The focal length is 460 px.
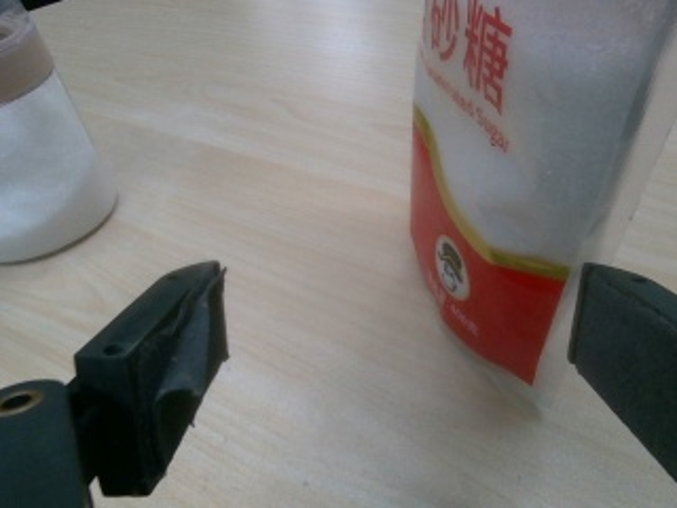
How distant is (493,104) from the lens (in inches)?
4.29

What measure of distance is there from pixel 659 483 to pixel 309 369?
118mm

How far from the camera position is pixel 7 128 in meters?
0.196

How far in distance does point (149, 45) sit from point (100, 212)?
0.286 meters

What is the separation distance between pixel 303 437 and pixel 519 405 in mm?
75

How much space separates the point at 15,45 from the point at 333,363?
0.181 meters

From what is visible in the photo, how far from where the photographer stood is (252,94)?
0.361 metres

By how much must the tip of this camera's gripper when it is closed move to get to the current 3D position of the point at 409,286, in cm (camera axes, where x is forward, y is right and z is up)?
(8.9, 1.8, -0.8)

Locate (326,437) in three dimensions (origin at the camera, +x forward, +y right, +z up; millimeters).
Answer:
(155, -4, -62)

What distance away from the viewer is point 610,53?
0.078m

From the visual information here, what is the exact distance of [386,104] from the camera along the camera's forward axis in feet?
1.088

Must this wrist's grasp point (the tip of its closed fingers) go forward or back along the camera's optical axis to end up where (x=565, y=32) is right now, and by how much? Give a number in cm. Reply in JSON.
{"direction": "back", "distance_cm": 2.9}

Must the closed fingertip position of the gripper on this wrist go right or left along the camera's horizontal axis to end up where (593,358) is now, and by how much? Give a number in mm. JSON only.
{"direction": "right", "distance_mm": 36}

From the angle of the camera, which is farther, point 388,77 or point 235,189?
point 388,77

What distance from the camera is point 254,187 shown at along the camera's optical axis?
0.267 meters

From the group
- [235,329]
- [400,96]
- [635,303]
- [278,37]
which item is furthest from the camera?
[278,37]

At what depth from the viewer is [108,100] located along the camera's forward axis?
37.2 cm

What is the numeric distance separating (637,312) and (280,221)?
0.188 meters

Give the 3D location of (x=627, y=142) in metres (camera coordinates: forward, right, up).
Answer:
(0.085, 0.055, 0.021)

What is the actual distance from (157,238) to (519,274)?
18.5cm

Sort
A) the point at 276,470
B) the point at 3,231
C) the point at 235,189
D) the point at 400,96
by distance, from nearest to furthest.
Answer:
1. the point at 276,470
2. the point at 3,231
3. the point at 235,189
4. the point at 400,96

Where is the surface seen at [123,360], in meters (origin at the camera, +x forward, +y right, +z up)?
(0.062, -0.028, -0.014)

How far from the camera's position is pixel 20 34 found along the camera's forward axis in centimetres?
19.4

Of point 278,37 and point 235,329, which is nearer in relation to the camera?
point 235,329

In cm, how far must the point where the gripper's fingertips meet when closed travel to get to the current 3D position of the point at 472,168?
4.0

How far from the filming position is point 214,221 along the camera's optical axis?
24.7 centimetres
